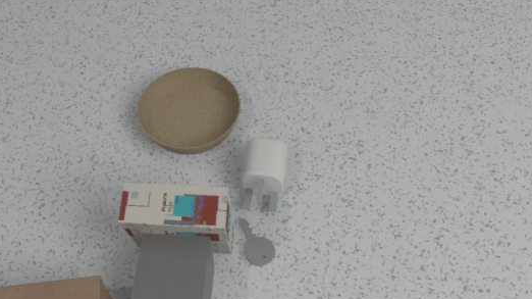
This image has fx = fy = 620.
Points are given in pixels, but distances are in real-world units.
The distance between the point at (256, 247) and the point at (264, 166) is 7 centimetres.
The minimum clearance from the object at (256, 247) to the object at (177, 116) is 7 centimetres.
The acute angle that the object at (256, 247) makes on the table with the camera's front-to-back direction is 18°.
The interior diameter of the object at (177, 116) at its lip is 9 centimetres.
